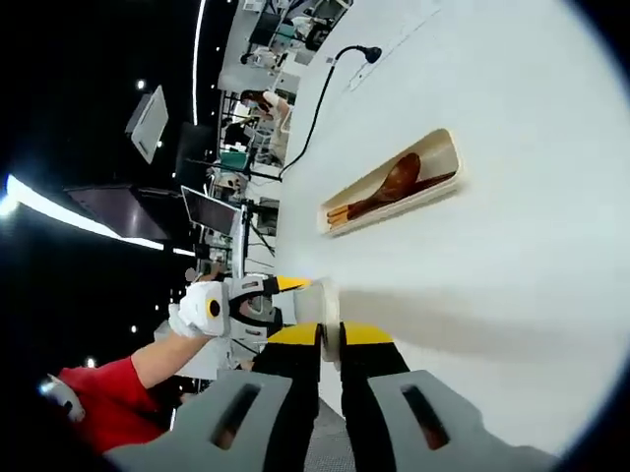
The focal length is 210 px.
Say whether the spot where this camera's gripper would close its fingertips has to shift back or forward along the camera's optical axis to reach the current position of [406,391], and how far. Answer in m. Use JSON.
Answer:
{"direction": "back", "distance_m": 0.079}

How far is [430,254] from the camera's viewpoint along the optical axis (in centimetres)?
17.3

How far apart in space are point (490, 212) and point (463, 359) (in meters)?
0.121

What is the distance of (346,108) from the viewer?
0.360 m

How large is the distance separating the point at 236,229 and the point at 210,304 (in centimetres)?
66.2

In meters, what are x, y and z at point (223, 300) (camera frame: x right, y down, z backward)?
(-0.143, 0.100, -0.256)

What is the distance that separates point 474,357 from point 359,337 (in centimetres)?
11.4

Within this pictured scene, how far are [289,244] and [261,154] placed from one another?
2846 millimetres

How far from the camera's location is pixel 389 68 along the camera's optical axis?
0.247 m

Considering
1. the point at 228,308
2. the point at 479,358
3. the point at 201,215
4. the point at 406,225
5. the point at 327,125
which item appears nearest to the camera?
the point at 479,358

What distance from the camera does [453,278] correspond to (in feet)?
0.485

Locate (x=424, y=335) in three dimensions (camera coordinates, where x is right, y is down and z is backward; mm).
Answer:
(92, 99, -159)

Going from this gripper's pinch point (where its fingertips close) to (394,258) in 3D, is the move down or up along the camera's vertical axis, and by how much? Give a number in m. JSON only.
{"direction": "up", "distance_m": 0.024}

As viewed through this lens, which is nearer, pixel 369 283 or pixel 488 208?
pixel 488 208

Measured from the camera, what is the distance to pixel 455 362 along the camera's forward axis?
123 mm

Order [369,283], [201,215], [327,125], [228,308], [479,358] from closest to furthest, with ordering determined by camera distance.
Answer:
[479,358]
[369,283]
[228,308]
[327,125]
[201,215]

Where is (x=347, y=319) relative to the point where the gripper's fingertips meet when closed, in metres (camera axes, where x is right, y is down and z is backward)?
(0.020, 0.069, -0.141)

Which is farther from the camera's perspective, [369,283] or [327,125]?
[327,125]

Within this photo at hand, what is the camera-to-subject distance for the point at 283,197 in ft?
2.204

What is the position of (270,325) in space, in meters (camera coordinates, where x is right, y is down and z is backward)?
(-0.078, 0.137, -0.265)

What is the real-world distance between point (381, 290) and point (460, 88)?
242mm

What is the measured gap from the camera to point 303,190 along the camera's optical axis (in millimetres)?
505

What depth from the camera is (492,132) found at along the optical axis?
0.118 meters

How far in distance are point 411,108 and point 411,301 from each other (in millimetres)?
220

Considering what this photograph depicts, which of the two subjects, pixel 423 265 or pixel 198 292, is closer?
pixel 423 265

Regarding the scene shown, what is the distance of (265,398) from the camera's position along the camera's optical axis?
4.5 centimetres

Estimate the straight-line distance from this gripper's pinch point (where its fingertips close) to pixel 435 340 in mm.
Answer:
99
